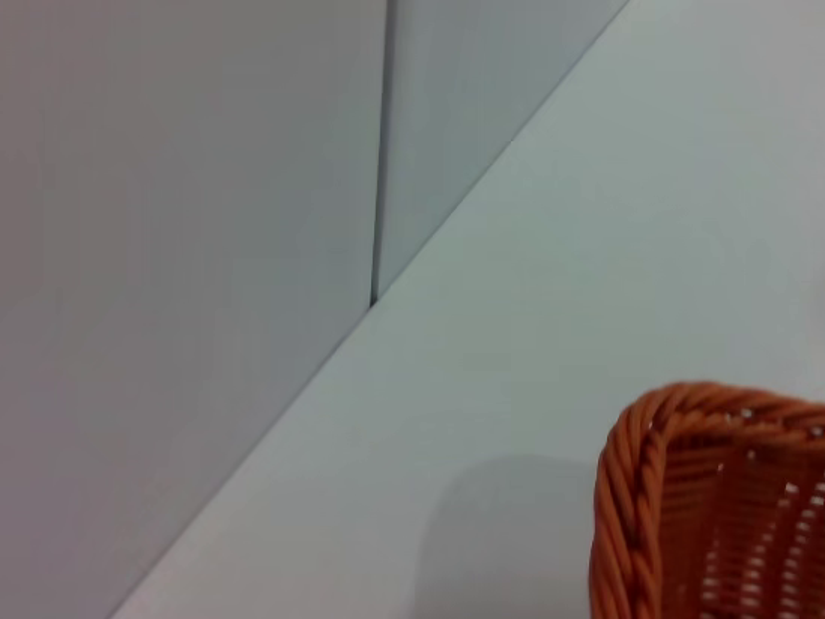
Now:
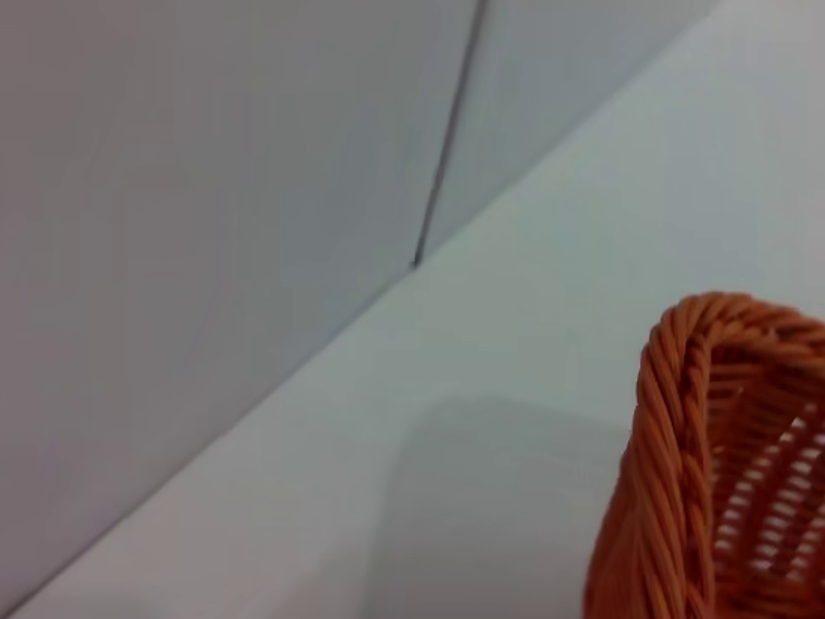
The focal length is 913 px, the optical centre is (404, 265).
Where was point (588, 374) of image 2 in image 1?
[567, 436]
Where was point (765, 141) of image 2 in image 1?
[713, 173]
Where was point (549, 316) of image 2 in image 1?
[523, 381]
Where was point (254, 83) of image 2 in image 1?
[198, 231]
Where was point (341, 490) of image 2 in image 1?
[339, 592]
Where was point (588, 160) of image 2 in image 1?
[543, 214]
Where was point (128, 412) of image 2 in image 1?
[116, 553]
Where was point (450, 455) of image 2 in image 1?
[441, 540]
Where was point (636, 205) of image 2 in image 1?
[595, 254]
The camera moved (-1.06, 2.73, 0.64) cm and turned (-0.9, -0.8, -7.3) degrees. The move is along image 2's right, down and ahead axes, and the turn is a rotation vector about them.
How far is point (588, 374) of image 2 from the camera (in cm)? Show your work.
Match in image 1: (567, 436)
Lens distortion: small
Corrected for the turn = (567, 436) rotated by (0.9, 0.8, 7.3) degrees = (557, 442)
Shift in y = 442 − 374 = 68 px
Pixels from centre = 442 − 265 = 177 px
Depth = (focal length × move down − pixels from centre × move ahead) ÷ shift = (913 × 2.73 − 177 × 0.64) ÷ 68 = (2492.49 − 113.28) ÷ 68 = 2379.21 ÷ 68 = 35.0 cm
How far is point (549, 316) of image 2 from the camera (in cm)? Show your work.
Match in image 1: (523, 381)
Lens distortion: small
Corrected for the turn = (523, 381) rotated by (0.9, 0.8, 7.3) degrees = (521, 382)
Shift in y = 382 − 316 = 66 px
Pixels from centre = 382 − 265 = 117 px
Depth = (focal length × move down − pixels from centre × move ahead) ÷ shift = (913 × 2.73 − 117 × 0.64) ÷ 66 = (2492.49 − 74.88) ÷ 66 = 2417.61 ÷ 66 = 36.6 cm
